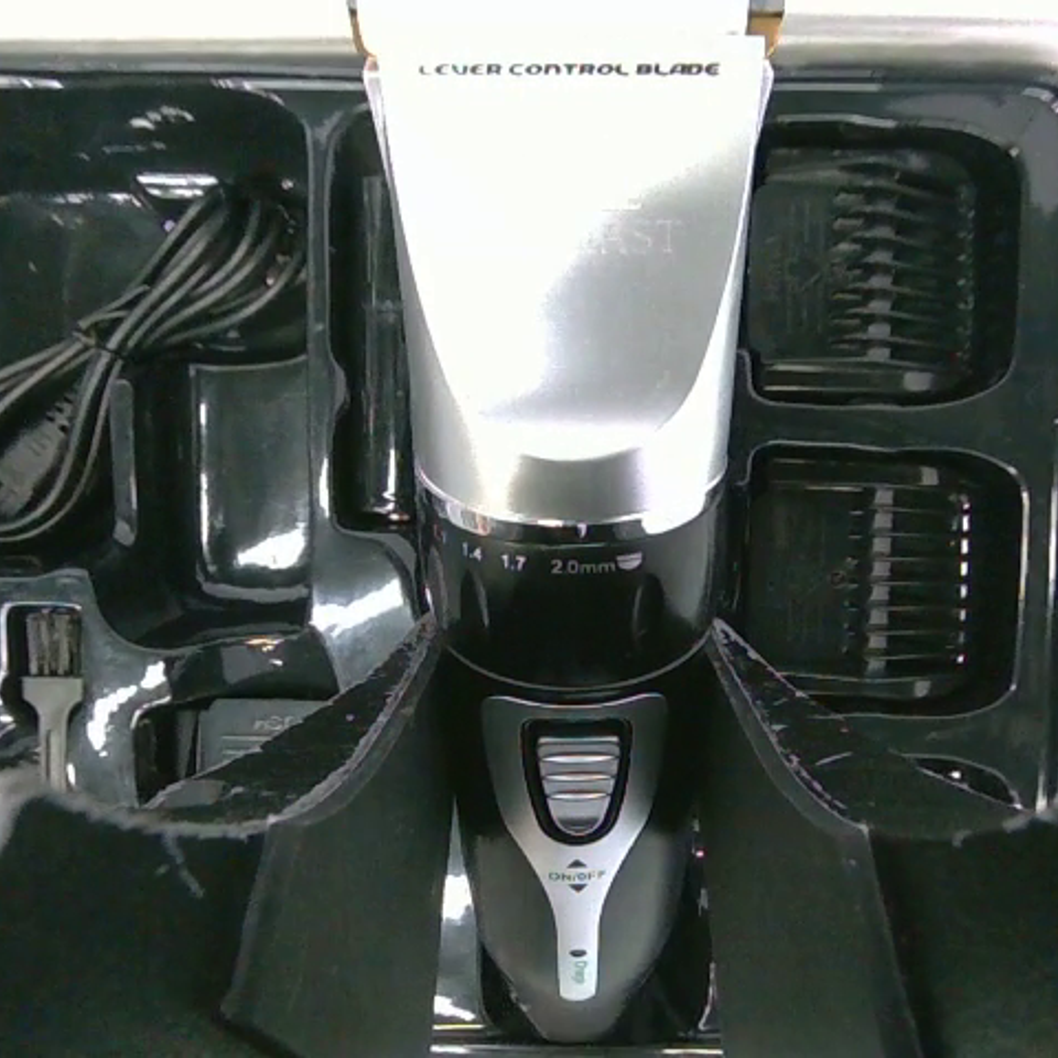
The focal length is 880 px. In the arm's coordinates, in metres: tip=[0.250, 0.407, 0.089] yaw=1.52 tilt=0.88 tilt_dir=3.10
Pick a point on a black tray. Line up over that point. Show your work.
Black tray: at (1054, 331)
Going straight down, the gripper lands at: (566, 615)
Gap right in the image ≈ 0.093 m
Gap up in the image ≈ 0.051 m
Image right, in the arm's axes = (cos(yaw), sin(yaw)) = (cos(1.52), sin(1.52)) = (0.051, 0.999)
Image up, in the arm's axes = (-sin(yaw), cos(yaw)) = (-0.999, 0.051)
Move = gap right · image right + gap up · image up = 0.093 · (0.051, 0.999) + 0.051 · (-0.999, 0.051) = (-0.046, 0.096) m
Goal = tip + move = (0.250, 0.407) + (-0.046, 0.096) = (0.204, 0.503) m
Length of the move = √((-0.046)² + 0.096²) = 0.106 m
Lined up to begin with (within 0.02 m)? 0.106 ≥ 0.02, so no
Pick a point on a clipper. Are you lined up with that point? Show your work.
Clipper: at (565, 397)
Going straight down, the gripper lands at: (566, 615)
Gap right in the image ≈ 0.001 m
Gap up in the image ≈ 0.030 m
Image right, in the arm's axes = (cos(yaw), sin(yaw)) = (cos(1.52), sin(1.52)) = (0.051, 0.999)
Image up, in the arm's axes = (-sin(yaw), cos(yaw)) = (-0.999, 0.051)
Move = gap right · image right + gap up · image up = 0.001 · (0.051, 0.999) + 0.030 · (-0.999, 0.051) = (-0.030, 0.003) m
Goal = tip + move = (0.250, 0.407) + (-0.030, 0.003) = (0.220, 0.410) m
Length of the move = √((-0.030)² + 0.003²) = 0.030 m
Lined up (within 0.02 m)? 0.030 ≥ 0.02, so no
